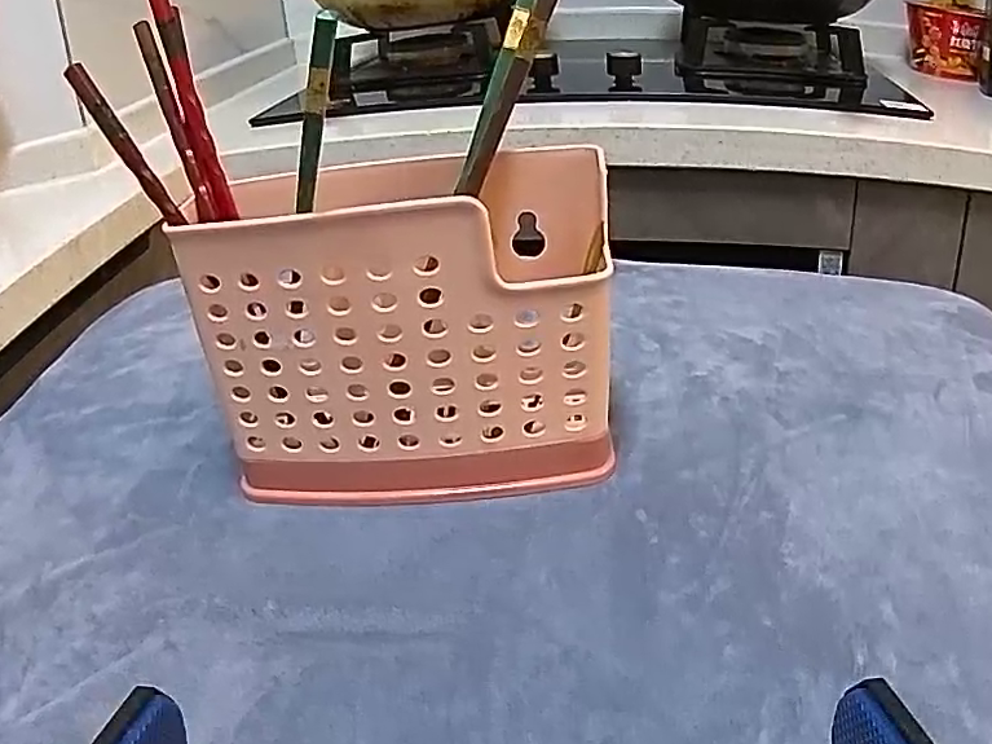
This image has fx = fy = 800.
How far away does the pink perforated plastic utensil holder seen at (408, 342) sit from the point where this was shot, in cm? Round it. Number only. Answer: 33
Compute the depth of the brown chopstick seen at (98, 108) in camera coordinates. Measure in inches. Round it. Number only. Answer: 11
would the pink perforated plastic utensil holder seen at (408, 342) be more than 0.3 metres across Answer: No
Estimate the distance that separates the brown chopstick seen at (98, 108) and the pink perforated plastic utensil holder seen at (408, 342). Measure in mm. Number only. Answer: 168
